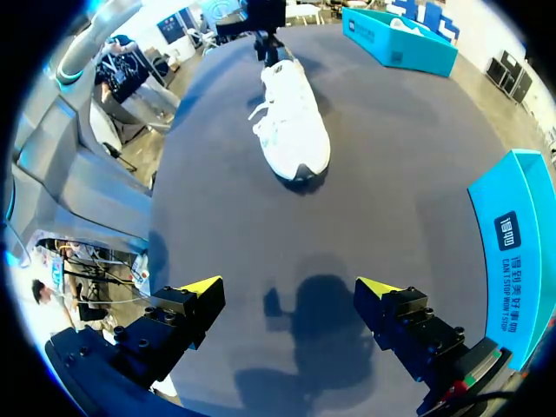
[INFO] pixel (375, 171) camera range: 26.1 centimetres
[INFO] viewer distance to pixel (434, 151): 25.3 centimetres
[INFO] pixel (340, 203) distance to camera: 25.7 centimetres
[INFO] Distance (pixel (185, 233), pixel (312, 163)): 24.3 centimetres
